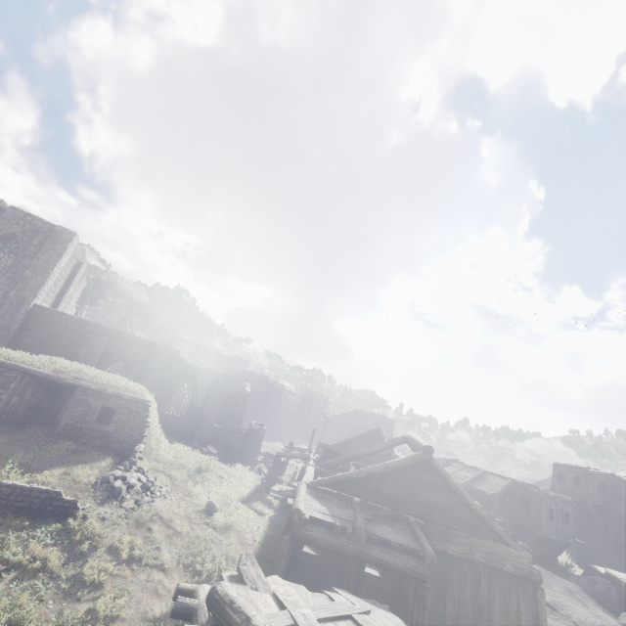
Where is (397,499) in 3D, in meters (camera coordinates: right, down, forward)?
(3.41, 7.51, 12.62)

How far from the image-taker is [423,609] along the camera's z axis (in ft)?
31.3

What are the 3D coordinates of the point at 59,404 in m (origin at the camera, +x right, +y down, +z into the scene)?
(-15.91, 5.73, 19.62)

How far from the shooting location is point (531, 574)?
11.6 m

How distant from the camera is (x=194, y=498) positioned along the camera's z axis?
15.4 metres

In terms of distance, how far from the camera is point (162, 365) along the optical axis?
25.5 metres

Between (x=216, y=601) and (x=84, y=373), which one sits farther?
(x=84, y=373)

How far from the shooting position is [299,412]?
6925 cm

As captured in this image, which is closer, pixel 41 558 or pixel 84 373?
pixel 41 558

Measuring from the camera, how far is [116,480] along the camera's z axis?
13.5 meters

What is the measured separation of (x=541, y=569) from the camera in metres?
20.9

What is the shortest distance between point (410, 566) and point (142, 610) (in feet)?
26.5

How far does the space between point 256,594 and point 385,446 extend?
11709mm

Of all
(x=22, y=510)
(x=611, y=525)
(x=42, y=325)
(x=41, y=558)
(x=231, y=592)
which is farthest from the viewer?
(x=611, y=525)

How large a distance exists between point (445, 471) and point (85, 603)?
12.4 metres

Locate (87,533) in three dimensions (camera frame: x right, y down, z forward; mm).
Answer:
(-7665, 7498, 10641)

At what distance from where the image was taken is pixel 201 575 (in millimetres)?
11062

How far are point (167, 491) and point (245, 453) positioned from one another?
536 inches

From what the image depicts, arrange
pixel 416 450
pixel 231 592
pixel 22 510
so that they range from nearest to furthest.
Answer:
pixel 231 592, pixel 22 510, pixel 416 450

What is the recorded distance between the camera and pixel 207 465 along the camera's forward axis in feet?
66.5

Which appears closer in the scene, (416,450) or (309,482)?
(309,482)

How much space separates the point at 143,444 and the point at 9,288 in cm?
1605

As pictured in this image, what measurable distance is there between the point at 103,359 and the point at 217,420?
1276 cm
